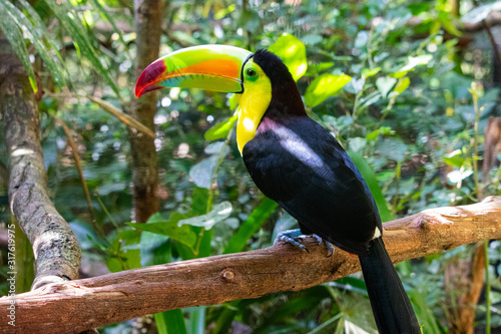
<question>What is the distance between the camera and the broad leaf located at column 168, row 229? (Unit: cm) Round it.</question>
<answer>I'd say 91 cm.</answer>
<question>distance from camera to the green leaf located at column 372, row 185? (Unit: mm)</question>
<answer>I'd say 940 mm.</answer>
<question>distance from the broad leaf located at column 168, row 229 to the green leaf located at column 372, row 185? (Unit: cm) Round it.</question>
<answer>Best guess: 30 cm.</answer>
